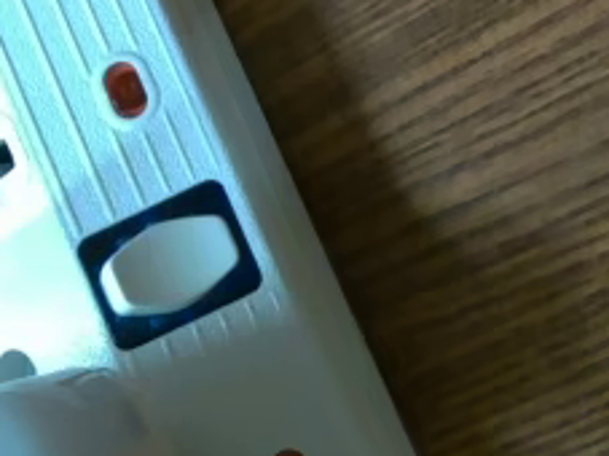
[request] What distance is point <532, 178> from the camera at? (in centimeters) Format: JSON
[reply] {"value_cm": 11}
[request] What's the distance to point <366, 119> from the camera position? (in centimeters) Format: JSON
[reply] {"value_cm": 12}
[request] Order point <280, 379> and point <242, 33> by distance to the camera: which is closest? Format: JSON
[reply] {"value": "point <280, 379>"}
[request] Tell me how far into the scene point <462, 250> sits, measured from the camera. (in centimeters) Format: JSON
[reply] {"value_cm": 12}
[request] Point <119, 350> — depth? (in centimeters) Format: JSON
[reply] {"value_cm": 11}
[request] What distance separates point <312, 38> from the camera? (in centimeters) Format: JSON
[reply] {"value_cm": 13}
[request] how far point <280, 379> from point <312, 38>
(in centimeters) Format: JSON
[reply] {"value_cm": 5}
